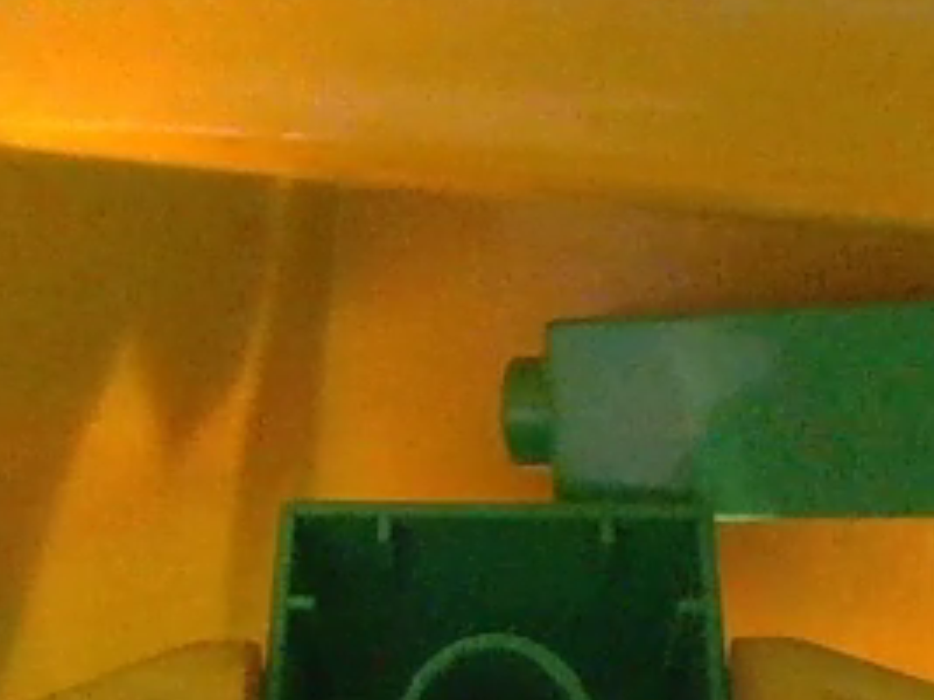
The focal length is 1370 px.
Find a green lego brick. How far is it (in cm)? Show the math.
Pixel: (837, 407)
Edge pixels: (793, 313), (796, 516)
Apparent size = √((796 - 793)² + (516 - 313)²) = 203 px
Actual size ≈ 1.4 cm
Distance = focal length · actual size / apparent size = 1370 · 1.4 / 203 = 9.4 cm
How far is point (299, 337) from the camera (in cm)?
13.8
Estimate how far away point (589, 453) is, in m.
0.10
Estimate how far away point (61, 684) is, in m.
0.10
